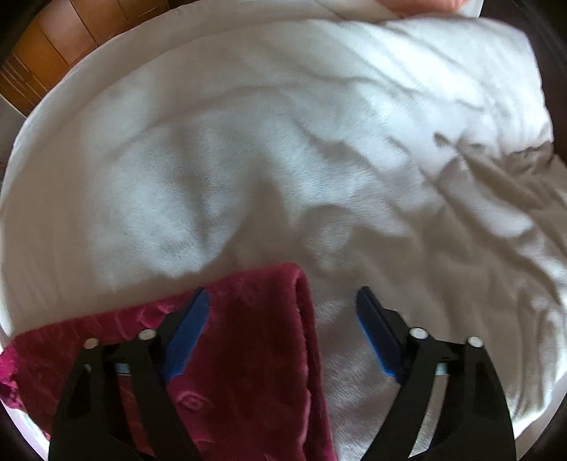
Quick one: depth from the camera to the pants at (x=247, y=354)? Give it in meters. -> Approximately 0.116 m.
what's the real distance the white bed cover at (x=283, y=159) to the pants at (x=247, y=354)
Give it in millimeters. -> Approximately 133 mm.
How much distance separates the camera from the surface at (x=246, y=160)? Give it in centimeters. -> Approximately 15.1 cm.
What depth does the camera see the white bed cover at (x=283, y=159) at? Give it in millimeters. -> Approximately 153 mm.
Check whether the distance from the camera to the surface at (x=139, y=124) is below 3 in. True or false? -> False.
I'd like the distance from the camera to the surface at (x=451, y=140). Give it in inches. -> Approximately 6.6 in.
